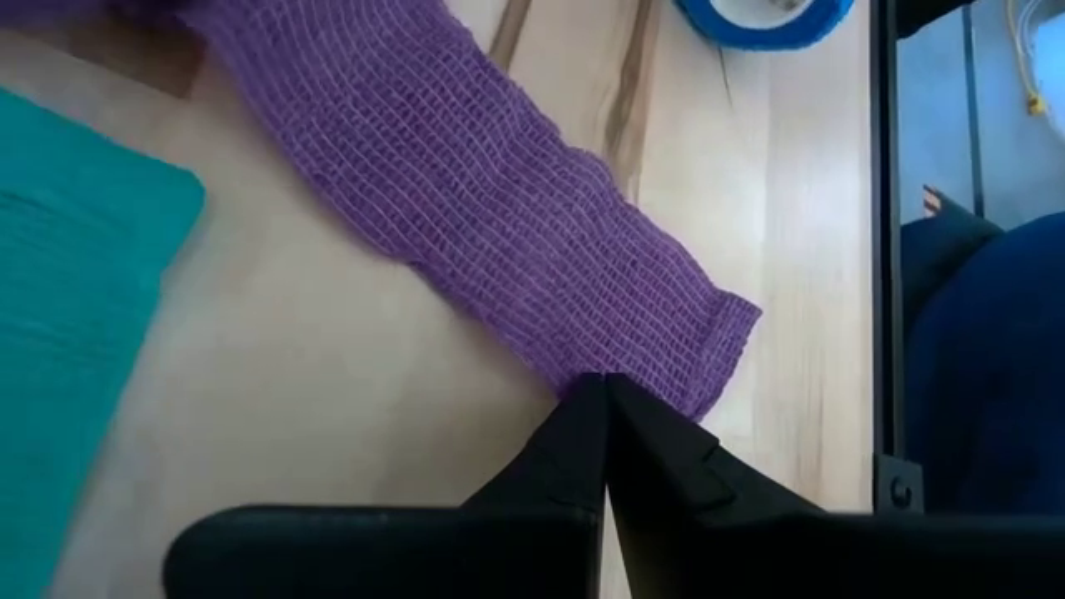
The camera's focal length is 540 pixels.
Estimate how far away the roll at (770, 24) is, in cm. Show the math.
Physical span ~ 3.5 cm
Endpoints: (693, 24), (837, 24)
Span in pixels = 837 - 693 = 144 px
Distance = focal length * physical span / span in pixels = 540 * 3.5 / 144 = 13.1 cm
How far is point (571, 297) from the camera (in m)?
0.108
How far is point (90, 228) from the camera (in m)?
0.071
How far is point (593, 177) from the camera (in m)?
0.116
